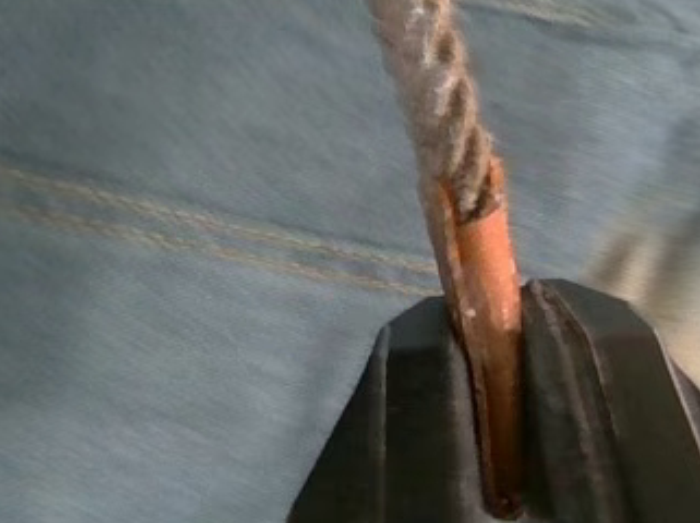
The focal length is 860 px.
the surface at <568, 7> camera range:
26 centimeters.
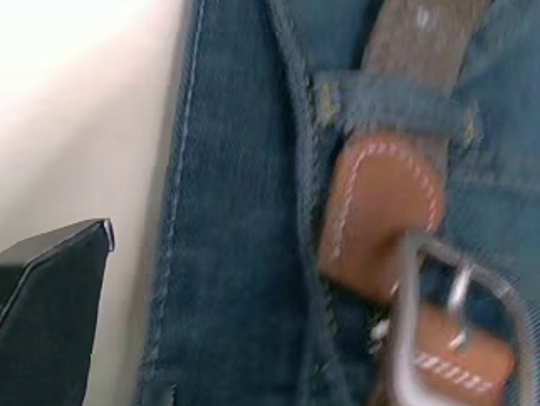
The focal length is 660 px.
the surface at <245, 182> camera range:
16 centimeters.
